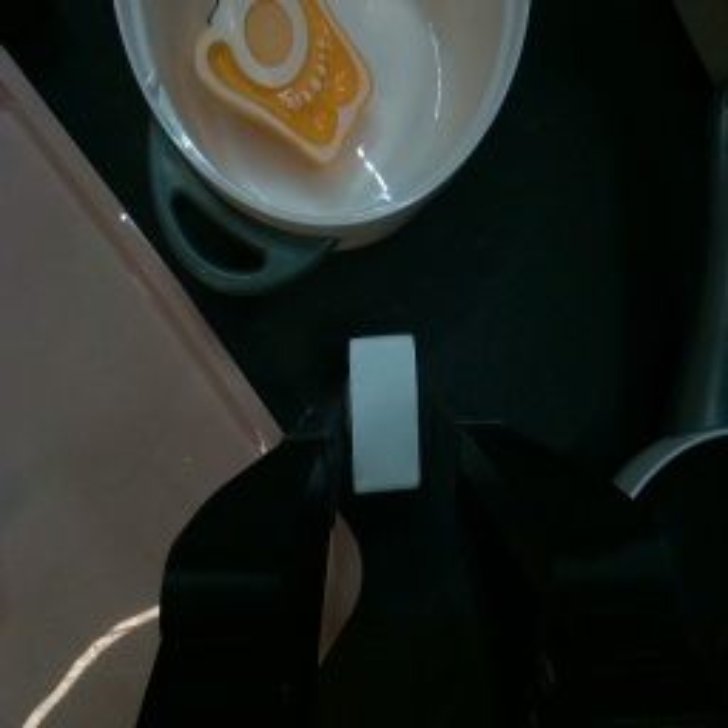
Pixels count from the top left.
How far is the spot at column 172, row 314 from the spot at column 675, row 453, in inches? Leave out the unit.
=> 7.3
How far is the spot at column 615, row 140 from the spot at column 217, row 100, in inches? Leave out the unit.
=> 6.5
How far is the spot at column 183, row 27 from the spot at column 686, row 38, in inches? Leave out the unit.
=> 8.3
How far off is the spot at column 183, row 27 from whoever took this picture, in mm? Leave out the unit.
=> 144
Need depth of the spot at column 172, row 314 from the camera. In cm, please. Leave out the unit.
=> 17.0
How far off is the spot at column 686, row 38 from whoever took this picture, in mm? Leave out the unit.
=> 198
